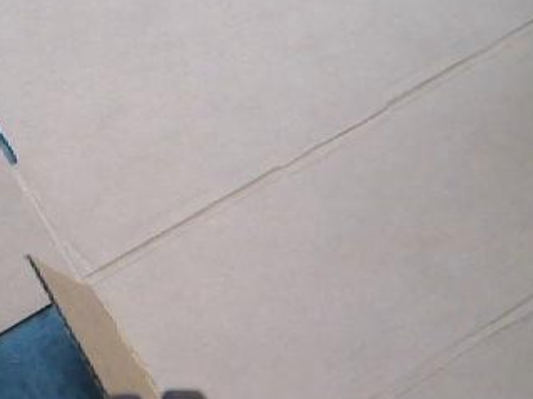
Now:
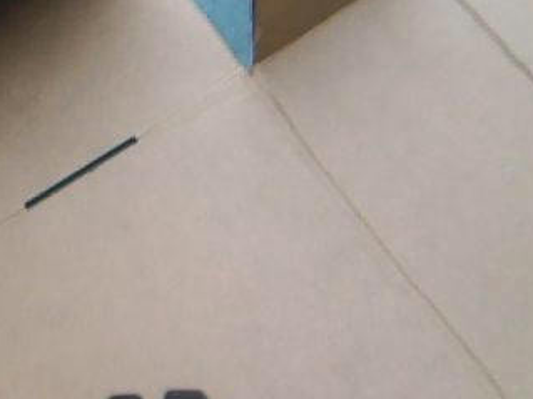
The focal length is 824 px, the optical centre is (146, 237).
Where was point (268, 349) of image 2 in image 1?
out of view
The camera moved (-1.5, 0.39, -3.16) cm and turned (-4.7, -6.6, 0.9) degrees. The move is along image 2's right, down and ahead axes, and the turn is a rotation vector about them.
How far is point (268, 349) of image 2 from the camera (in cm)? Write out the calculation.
Same point in image 1: out of view, so can't triangulate
Depth ≈ 34.1 cm
